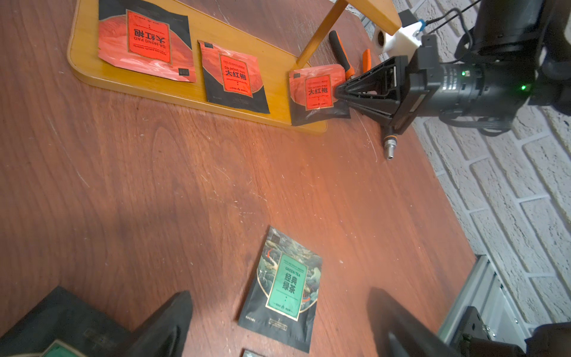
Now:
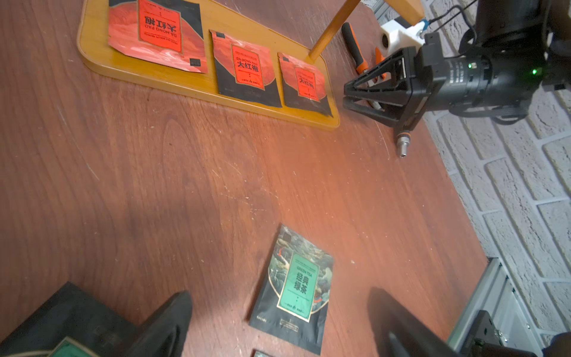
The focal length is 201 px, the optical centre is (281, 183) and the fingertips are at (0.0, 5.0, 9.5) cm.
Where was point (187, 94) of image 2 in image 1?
[176, 102]
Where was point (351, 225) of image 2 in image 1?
[339, 226]
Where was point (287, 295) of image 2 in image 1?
[276, 295]
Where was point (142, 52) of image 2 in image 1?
[132, 63]
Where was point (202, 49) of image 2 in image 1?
[190, 59]
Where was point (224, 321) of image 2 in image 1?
[214, 322]
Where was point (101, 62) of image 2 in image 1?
[91, 74]
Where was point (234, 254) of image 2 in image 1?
[223, 257]
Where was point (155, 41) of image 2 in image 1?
[145, 53]
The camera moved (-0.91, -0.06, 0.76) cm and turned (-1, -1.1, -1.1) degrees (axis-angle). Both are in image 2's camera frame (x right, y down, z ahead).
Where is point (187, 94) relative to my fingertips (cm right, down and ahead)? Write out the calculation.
Same point in image 1: (176, 102)
Lens distortion: small
Without the rotation = (176, 102) rotated by (1, 1.1, 1.1) degrees = (182, 97)
Shift in x = 182 - 187 = -5 px, too small to triangulate
Estimated depth: about 20.2 cm
Right of the camera: about -9.4 cm
Down from the camera: about -8.5 cm
From the fingertips = (right, down, depth) - fingertips = (-9.4, -8.5, 20.2) - (0.0, 5.0, 9.5) = (-9.4, -13.5, 10.7) cm
If I closed now, would that point be between the fingertips? no
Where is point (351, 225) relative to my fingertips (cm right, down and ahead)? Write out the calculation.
Same point in image 1: (339, 226)
Lens distortion: small
Without the rotation = (339, 226) rotated by (1, 1.1, 1.1) degrees = (342, 224)
Shift in x = 342 - 351 = -9 px, too small to triangulate
Estimated depth: about 26.8 cm
Right of the camera: about 9.4 cm
Down from the camera: about 5.3 cm
From the fingertips = (right, down, depth) - fingertips = (9.4, 5.3, 26.8) - (0.0, 5.0, 9.5) = (9.4, 0.3, 17.3) cm
If I closed now, would that point be between the fingertips? no
